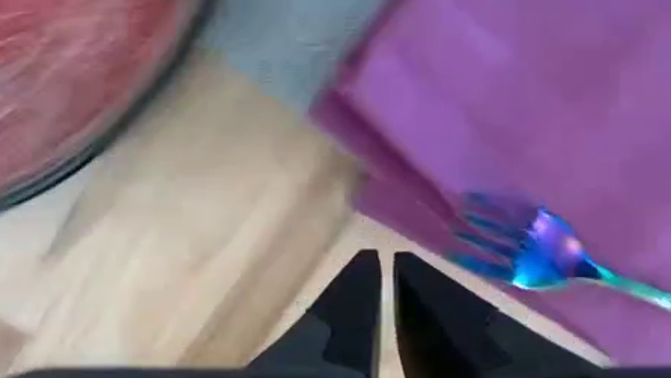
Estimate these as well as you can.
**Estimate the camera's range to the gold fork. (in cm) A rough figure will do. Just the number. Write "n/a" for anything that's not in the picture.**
n/a

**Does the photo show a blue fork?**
yep

